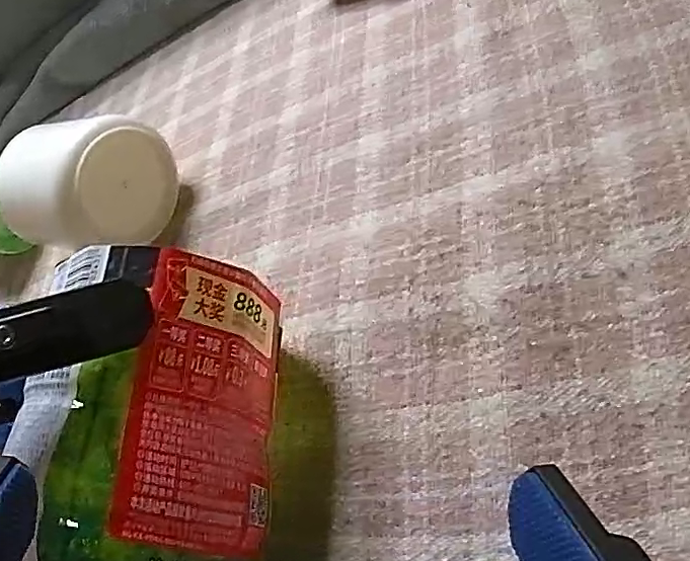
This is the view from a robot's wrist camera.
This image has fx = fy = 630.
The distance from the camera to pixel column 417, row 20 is 11 in.
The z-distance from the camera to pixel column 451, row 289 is 8 in.
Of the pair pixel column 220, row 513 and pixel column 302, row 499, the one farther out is pixel column 302, row 499.
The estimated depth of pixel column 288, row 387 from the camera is 9 in.
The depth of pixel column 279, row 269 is 10 in.
